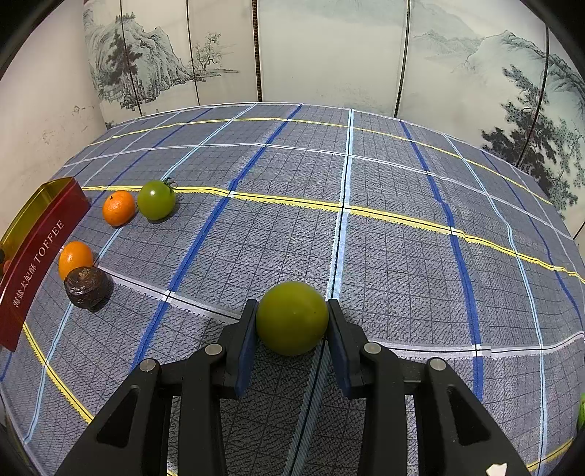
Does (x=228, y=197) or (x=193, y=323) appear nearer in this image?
(x=193, y=323)

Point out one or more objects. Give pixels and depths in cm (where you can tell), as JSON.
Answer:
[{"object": "painted folding screen", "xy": [329, 55]}, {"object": "yellow-green round fruit", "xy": [291, 318], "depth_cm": 9.3}, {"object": "dark wrinkled fruit", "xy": [87, 286]}, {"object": "green tomato", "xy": [156, 200], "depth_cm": 16.2}]

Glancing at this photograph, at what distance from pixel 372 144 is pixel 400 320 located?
0.812 feet

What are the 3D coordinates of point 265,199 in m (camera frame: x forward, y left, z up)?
(0.193, 0.021, 0.043)

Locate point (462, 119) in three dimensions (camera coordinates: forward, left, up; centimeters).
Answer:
(48.8, -57.1, 42.8)

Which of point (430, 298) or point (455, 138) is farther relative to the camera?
point (455, 138)

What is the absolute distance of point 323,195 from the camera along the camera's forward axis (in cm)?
19.6

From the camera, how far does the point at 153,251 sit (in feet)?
0.517

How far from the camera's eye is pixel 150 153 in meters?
0.286

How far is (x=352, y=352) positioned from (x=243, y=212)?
0.142 metres

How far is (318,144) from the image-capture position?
266 mm

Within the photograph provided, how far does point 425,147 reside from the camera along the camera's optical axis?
0.941 ft

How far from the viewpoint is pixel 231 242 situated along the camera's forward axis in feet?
0.532

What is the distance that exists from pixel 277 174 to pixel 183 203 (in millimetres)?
97

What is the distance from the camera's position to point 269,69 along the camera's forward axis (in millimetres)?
607

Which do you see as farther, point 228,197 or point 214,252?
point 228,197

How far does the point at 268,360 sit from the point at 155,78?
1.465 metres

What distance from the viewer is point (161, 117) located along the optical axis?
0.441 m
